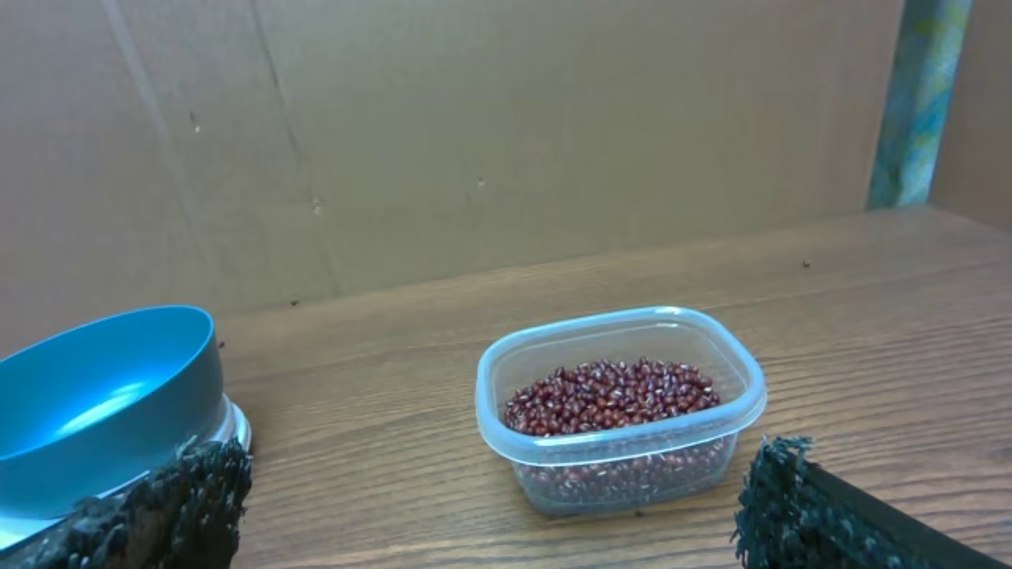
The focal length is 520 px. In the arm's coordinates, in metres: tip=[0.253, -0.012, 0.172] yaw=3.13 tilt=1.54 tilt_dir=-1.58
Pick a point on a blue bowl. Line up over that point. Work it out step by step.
Blue bowl: pixel (111, 389)
Where the gripper would land: below the picture
Gap right in the picture ≈ -0.330 m
Gap up in the picture ≈ 0.248 m
Picture right, in the arm's axes = (cos(yaw), sin(yaw)) = (cos(3.13), sin(3.13)) = (-1.000, 0.012)
Picture up, in the arm's axes = (-sin(yaw), cos(yaw)) = (-0.012, -1.000)
Move = gap right × picture right + gap up × picture up = -0.330 × (-1.000, 0.012) + 0.248 × (-0.012, -1.000) = (0.327, -0.252) m
Target = tip + move = (0.253, -0.012) + (0.327, -0.252) = (0.580, -0.264) m
Distance to move = √(0.327² + (-0.252)²) = 0.413 m
Lined up to begin with (within 0.02 m)? 0.413 ≥ 0.02, so no
